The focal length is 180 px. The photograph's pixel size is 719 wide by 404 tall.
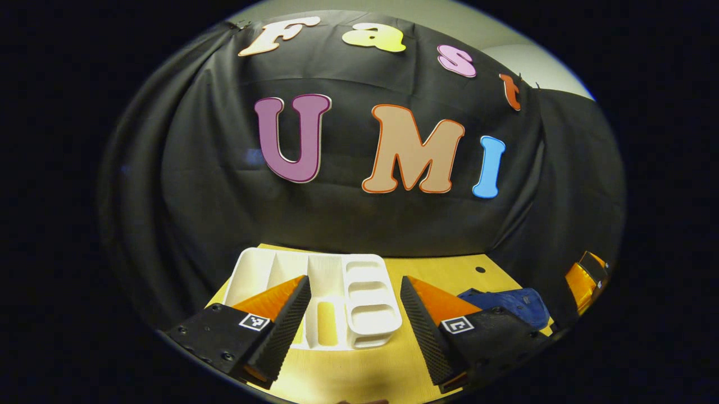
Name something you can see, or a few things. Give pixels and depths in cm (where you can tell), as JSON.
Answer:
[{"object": "wooden table", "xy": [359, 376]}, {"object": "white slotted bookshelf rack", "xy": [314, 280], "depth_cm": 43.3}, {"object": "blue schoolbag", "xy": [508, 306]}]

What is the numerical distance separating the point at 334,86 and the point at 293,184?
37.7 cm

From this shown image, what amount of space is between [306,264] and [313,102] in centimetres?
47.3

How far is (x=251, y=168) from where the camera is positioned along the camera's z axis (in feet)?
1.71

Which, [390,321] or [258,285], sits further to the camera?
[258,285]

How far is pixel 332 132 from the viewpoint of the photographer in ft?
1.56

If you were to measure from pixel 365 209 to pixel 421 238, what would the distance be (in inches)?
10.88

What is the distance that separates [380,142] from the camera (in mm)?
493

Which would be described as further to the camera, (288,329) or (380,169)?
(380,169)

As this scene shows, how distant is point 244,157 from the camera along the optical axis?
50.2cm

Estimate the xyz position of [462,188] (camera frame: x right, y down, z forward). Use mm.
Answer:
(384, -72, 593)

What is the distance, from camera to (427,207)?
0.62m

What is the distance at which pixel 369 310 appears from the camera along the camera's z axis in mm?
291

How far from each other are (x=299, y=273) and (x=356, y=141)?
44.1cm

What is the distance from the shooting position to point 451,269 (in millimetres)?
657

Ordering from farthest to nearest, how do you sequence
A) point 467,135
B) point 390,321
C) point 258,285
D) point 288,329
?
1. point 467,135
2. point 258,285
3. point 390,321
4. point 288,329

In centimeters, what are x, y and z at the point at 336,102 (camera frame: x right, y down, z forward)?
(-6.8, -33.5, 43.7)

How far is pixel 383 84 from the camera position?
0.42 m
